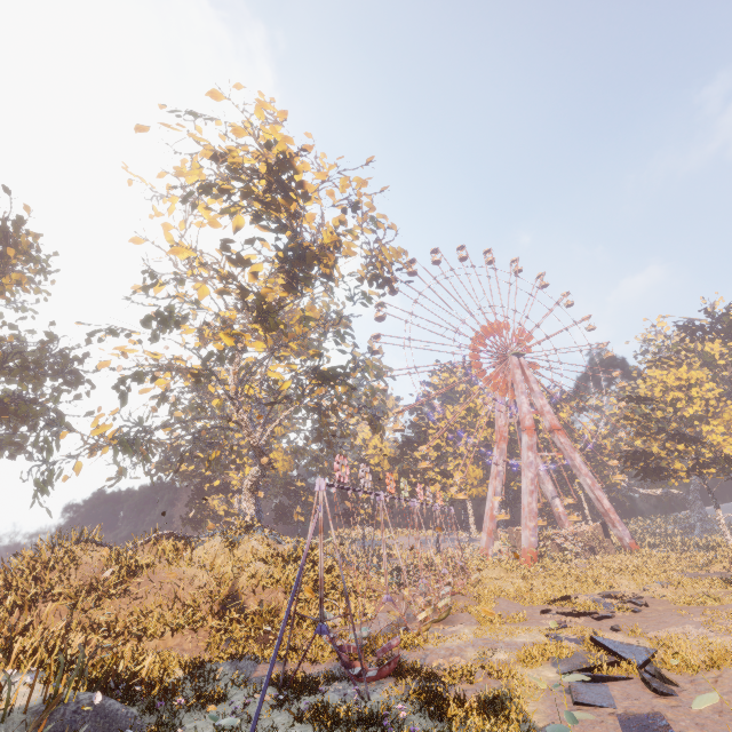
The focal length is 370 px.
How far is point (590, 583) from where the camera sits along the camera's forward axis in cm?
2581

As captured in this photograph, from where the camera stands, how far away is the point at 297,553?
75.0ft

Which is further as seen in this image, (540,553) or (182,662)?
(540,553)

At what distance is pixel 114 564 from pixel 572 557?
129 feet

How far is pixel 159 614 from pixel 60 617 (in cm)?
428

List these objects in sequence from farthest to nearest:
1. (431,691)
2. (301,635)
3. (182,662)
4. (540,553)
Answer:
(540,553), (301,635), (182,662), (431,691)

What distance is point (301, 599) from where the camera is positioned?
63.6 ft

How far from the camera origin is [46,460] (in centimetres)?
1897

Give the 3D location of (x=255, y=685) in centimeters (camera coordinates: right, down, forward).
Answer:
(-345, 1000, 1145)

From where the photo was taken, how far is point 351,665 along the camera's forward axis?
12656 mm

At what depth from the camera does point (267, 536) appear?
25.4m

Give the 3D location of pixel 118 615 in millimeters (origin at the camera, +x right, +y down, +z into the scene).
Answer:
(-12030, 12141, 17781)

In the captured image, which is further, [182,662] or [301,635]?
[301,635]

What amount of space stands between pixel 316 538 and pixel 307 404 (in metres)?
56.9

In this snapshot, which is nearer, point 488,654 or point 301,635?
point 488,654

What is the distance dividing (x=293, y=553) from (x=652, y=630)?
59.4 feet

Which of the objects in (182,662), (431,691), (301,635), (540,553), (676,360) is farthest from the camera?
(676,360)

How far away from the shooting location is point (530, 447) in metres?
45.5

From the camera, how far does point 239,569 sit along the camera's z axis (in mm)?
20203

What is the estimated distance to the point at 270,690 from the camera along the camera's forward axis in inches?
454

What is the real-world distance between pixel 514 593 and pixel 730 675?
16992 millimetres

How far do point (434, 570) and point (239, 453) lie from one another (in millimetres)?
28676

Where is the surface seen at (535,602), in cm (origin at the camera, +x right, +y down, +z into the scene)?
(989, 1375, 2131)
